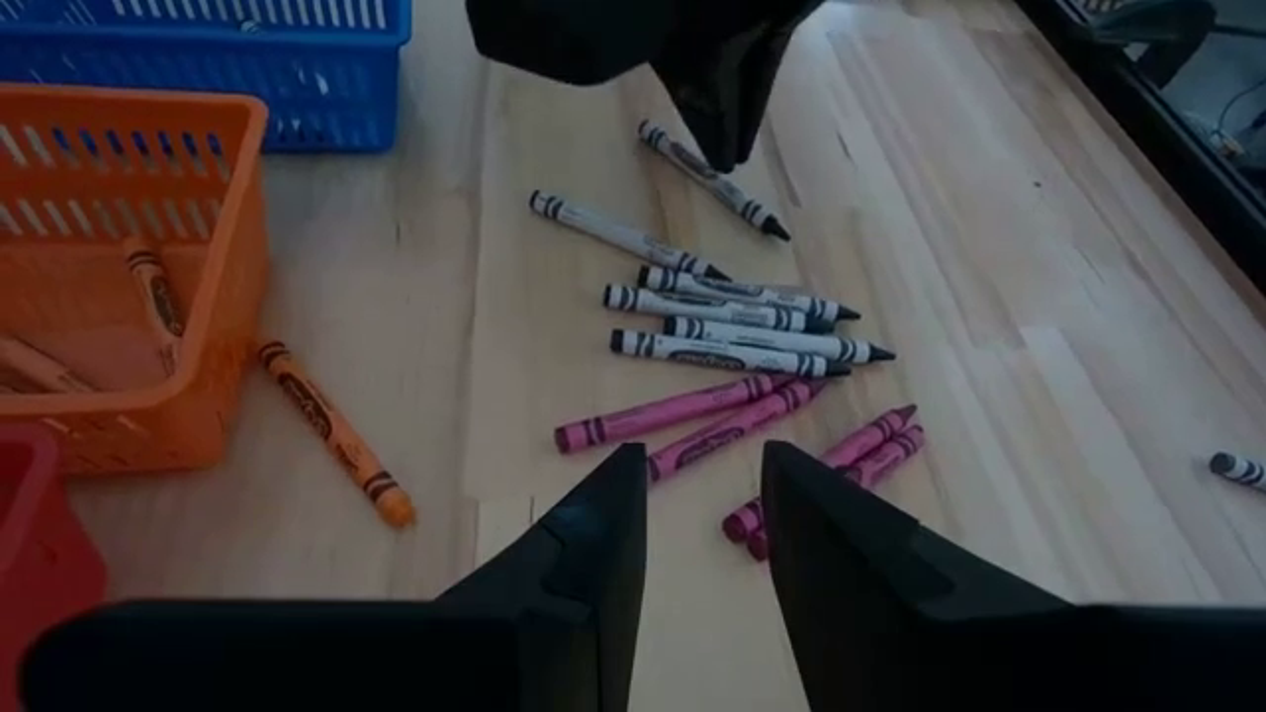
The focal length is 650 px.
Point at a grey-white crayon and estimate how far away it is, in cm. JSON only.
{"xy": [626, 238], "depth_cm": 26.7}
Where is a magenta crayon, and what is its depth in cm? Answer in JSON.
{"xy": [784, 402], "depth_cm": 23.1}
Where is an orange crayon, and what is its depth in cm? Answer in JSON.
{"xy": [143, 260], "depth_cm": 21.6}
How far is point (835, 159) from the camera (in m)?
0.333
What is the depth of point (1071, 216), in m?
0.338
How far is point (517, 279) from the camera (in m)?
0.250
